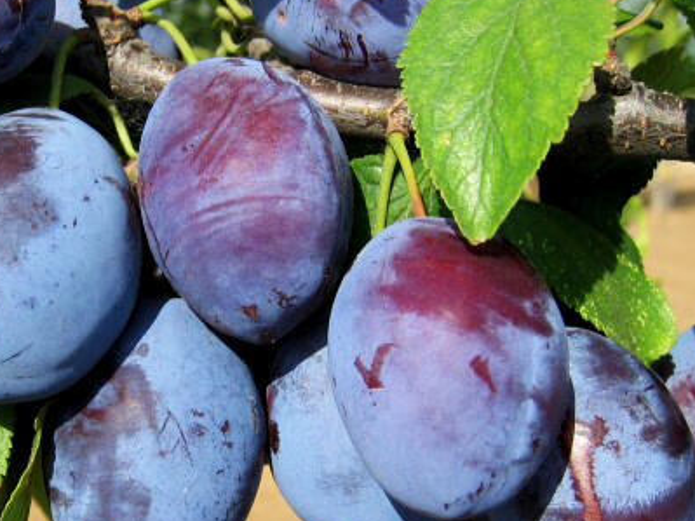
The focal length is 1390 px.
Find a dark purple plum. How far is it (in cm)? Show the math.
Pixel: (446, 368)
Edges: (418, 218), (474, 514)
Apparent span = √((474 − 418)² + (514 − 218)²) = 301 px
Physical span ≈ 4.4 cm
Distance = focal length × physical span / apparent span = 1390 × 4.4 / 301 = 20.3 cm
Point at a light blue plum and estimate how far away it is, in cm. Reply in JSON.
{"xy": [155, 455], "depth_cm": 22.2}
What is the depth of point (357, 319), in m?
0.203
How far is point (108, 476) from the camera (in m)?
0.223
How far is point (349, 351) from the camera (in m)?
0.204
